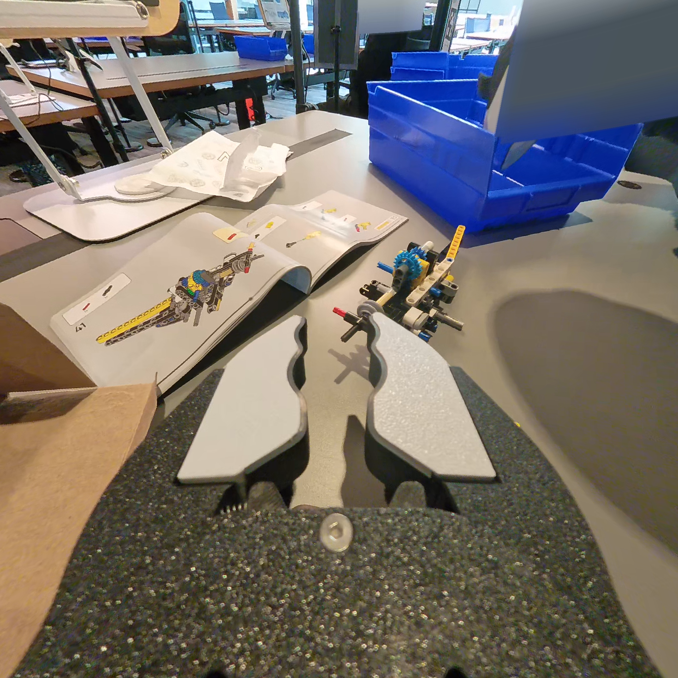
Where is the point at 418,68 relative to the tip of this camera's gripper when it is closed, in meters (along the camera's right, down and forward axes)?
(0.188, -0.627, 0.525)

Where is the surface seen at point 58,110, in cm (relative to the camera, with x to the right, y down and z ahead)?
(-105.3, -85.8, 106.9)

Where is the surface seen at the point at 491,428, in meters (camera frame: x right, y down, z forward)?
(0.039, 0.023, 0.073)

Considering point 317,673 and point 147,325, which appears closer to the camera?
point 317,673

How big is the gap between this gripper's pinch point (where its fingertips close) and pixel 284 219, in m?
0.214

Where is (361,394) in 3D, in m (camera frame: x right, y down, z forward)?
(0.015, 0.038, 0.196)

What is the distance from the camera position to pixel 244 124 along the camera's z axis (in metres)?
2.161

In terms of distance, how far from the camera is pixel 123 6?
31.0 cm

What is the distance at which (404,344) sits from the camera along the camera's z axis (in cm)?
10.4

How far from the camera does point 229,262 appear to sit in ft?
0.764

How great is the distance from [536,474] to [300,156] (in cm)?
57.2

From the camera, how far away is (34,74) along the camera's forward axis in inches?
50.83

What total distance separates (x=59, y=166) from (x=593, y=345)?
8.367 feet

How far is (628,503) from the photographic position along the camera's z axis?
0.157m

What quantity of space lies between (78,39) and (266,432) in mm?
3998

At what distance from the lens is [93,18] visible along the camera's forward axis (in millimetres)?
298

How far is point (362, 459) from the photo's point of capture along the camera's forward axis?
6.59 inches

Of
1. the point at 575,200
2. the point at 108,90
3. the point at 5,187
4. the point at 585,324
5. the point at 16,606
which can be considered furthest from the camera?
the point at 5,187

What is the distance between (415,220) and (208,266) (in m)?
0.259

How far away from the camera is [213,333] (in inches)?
7.97

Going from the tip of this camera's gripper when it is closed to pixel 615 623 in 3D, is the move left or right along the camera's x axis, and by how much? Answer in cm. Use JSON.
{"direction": "right", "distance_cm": 4.2}

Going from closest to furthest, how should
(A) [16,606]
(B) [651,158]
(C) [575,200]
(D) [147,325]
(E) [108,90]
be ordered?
(A) [16,606] < (D) [147,325] < (C) [575,200] < (B) [651,158] < (E) [108,90]

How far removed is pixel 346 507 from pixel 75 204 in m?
0.452

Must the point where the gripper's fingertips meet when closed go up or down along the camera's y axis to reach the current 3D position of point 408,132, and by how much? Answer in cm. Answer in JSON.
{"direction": "up", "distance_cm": 26.1}

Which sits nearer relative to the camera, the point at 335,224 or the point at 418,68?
the point at 335,224

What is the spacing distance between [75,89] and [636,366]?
1987 mm

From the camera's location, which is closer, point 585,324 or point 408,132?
point 585,324
